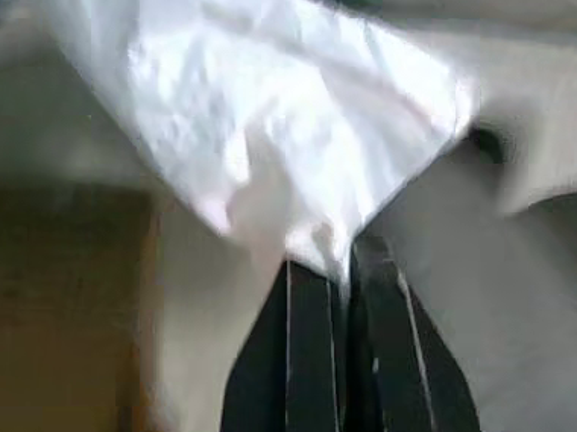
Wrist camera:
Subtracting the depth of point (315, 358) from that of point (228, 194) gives 22 mm.
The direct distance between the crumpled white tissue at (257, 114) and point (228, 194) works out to 14 mm.
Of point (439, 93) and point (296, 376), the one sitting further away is point (439, 93).
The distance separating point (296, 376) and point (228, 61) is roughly 52 mm.
